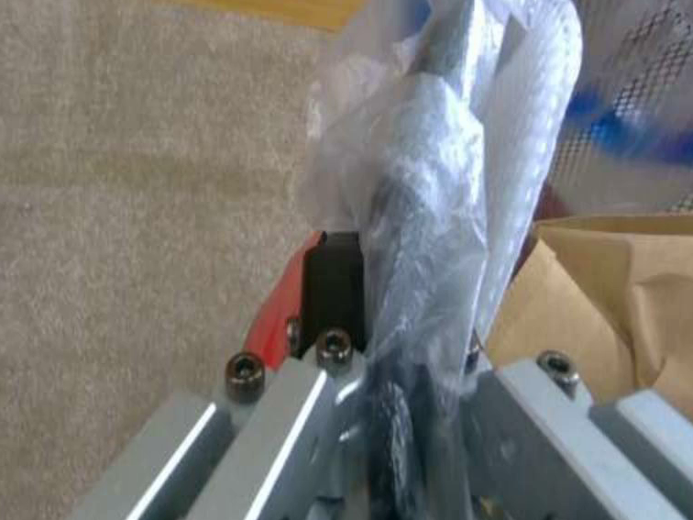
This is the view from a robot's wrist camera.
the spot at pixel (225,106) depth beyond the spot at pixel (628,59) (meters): 0.409
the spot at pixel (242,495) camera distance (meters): 0.068
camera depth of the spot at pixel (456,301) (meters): 0.106
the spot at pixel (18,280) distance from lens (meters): 0.415
